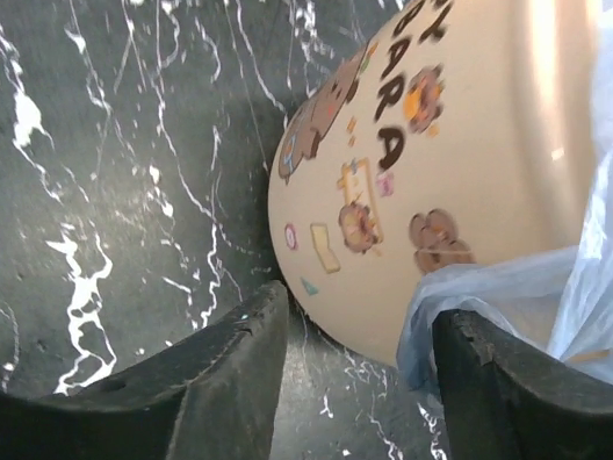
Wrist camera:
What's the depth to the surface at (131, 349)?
Estimated at 29.0 centimetres.
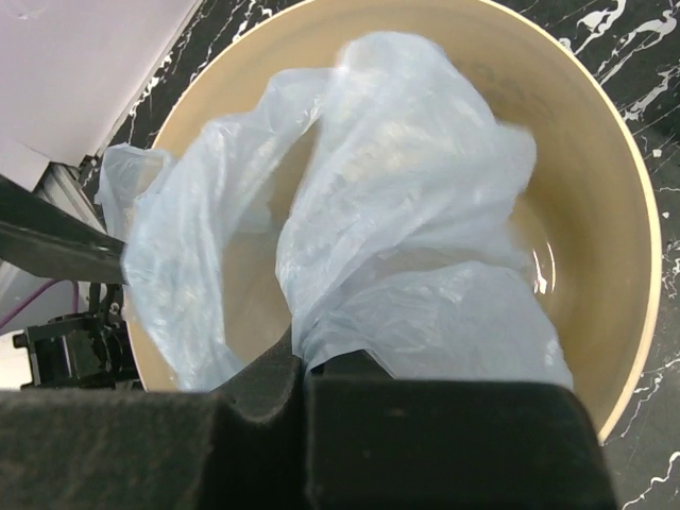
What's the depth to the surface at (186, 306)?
Estimated at 15.1 centimetres.
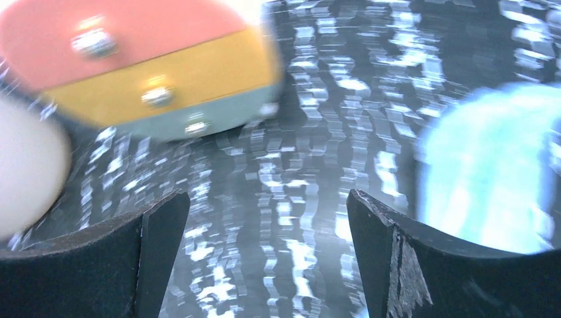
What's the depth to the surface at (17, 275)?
Estimated at 5.3 centimetres.
